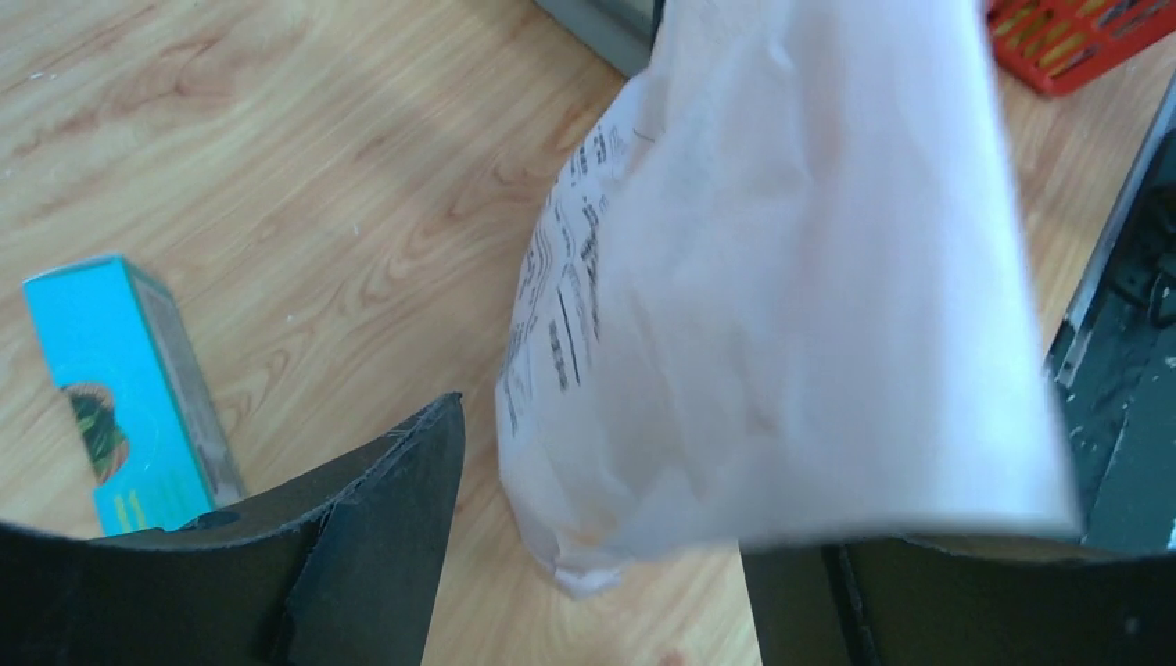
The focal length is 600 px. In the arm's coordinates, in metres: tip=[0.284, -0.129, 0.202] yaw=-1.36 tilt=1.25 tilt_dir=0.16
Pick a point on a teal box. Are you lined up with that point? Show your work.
Teal box: pixel (108, 322)
Spot straight below the gripper: (541, 492)
Gap right in the image ≈ -0.203 m
Gap up in the image ≈ 0.064 m
Image right, in the arm's axes = (cos(yaw), sin(yaw)) = (cos(-1.36), sin(-1.36)) = (0.209, -0.978)
Image up, in the arm's axes = (-sin(yaw), cos(yaw)) = (0.978, 0.209)
Move = gap right × image right + gap up × image up = -0.203 × (0.209, -0.978) + 0.064 × (0.978, 0.209) = (0.020, 0.212) m
New position = tip + move = (0.284, -0.129) + (0.020, 0.212) = (0.304, 0.083) m
Length of the move = √(0.020² + 0.212²) = 0.213 m
Lined up (within 0.02 m)? 0.213 ≥ 0.02, so no
